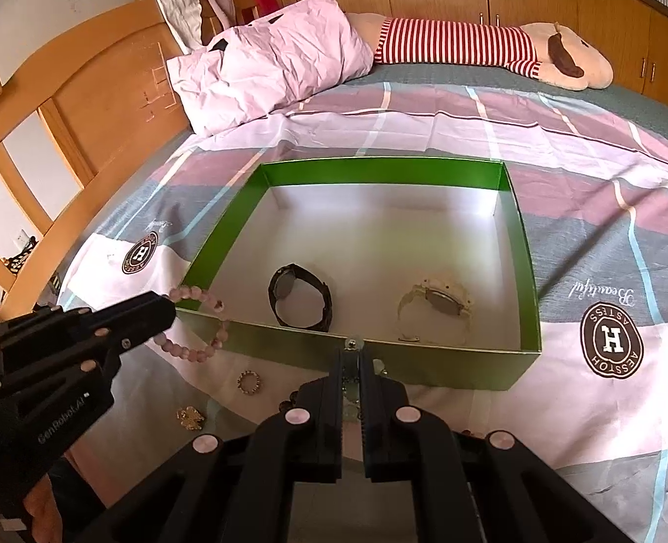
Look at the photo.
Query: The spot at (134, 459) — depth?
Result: 21.0 centimetres.
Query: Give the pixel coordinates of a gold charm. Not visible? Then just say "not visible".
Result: (190, 418)
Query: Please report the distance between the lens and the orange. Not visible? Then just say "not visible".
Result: not visible
